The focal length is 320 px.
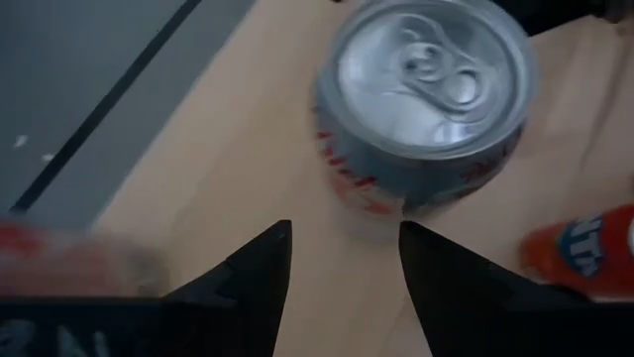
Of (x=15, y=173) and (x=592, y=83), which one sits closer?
(x=592, y=83)

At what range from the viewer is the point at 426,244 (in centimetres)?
8.6

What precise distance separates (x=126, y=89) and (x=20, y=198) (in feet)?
2.02

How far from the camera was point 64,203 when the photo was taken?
1.28 meters

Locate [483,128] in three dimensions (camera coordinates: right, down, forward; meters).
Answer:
(0.052, -0.017, 0.101)

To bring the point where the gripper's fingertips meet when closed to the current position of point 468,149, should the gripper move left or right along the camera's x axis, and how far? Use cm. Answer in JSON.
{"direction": "right", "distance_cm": 3.7}

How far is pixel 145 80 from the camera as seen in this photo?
143.4 cm

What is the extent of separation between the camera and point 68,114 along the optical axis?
140.9 cm

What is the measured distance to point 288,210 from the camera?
0.656 feet

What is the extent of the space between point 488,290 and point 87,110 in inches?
68.69

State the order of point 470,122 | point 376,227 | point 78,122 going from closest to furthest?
1. point 470,122
2. point 376,227
3. point 78,122

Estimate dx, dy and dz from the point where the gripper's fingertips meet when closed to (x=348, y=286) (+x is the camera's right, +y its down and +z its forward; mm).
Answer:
(7, 41, 74)

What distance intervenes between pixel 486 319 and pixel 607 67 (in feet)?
1.53

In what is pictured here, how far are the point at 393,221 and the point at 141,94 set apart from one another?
153.4 centimetres

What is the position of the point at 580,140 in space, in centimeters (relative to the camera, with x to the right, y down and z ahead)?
(28.8, -4.6, 35.0)

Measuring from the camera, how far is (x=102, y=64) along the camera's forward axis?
1.48 meters

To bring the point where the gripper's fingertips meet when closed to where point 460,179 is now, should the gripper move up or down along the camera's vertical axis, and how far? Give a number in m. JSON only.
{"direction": "up", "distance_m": 0.020}

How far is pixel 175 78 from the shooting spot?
142.5cm

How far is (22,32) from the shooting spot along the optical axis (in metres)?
1.57

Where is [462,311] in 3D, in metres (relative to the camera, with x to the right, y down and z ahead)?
(0.031, 0.028, 0.069)

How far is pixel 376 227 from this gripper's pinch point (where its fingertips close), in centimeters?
8.7

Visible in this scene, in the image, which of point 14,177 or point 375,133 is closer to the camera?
point 375,133

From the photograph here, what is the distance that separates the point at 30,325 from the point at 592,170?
445 millimetres

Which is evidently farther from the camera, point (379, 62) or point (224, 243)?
point (224, 243)

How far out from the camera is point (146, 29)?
5.010ft

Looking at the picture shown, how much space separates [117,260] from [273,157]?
0.343 feet

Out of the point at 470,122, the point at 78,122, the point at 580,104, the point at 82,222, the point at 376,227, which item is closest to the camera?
the point at 470,122
